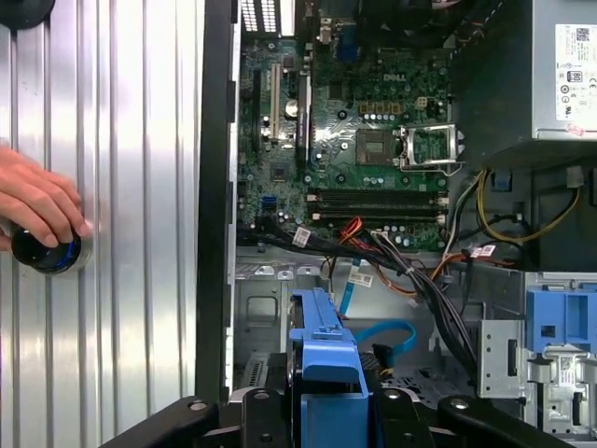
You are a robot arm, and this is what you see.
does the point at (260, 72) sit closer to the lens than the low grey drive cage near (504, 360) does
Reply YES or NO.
NO
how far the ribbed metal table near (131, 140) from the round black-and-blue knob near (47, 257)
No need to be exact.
0.16 m
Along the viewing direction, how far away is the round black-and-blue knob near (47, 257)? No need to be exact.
0.39 m
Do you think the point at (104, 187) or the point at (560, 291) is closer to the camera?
The point at (560, 291)
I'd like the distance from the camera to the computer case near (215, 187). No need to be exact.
0.27 m
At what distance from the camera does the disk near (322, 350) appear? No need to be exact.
0.12 m
